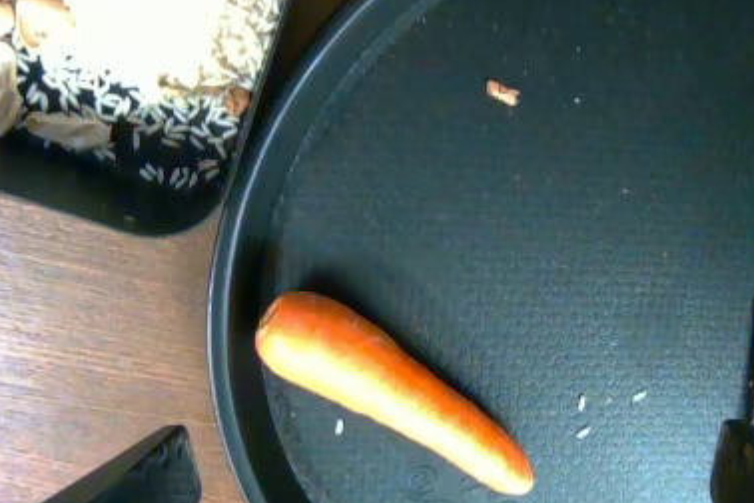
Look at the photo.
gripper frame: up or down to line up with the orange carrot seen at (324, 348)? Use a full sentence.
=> For pointing at the orange carrot seen at (324, 348), the required vertical shift in the gripper's own frame is down.
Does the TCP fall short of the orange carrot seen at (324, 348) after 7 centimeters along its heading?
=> yes
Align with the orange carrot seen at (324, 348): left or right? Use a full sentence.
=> Aligning the TCP with the orange carrot seen at (324, 348) requires a shift to the left.
